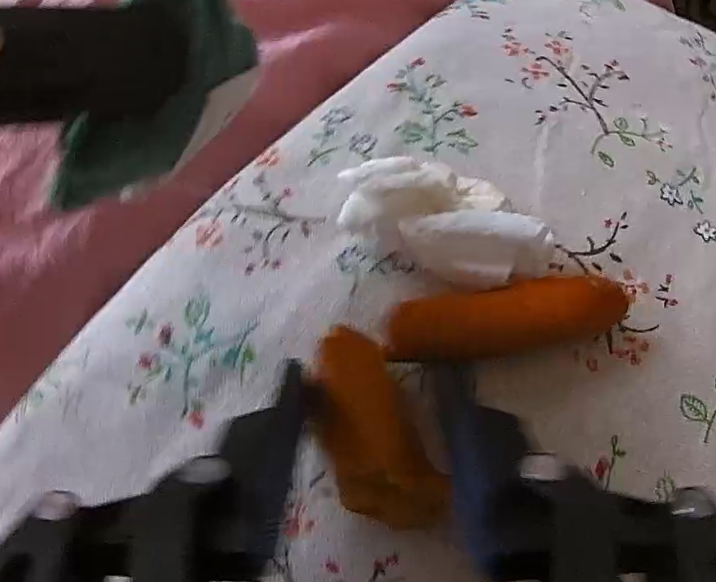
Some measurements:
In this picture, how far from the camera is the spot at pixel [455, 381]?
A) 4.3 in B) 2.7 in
A

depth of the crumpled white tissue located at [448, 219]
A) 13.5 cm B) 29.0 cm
A

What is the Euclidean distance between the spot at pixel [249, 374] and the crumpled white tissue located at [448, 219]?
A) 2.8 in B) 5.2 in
A

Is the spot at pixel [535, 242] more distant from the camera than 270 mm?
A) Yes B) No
B

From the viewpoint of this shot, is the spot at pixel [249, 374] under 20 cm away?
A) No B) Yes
B

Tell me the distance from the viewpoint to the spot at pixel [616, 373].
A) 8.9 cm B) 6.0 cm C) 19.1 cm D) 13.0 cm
D

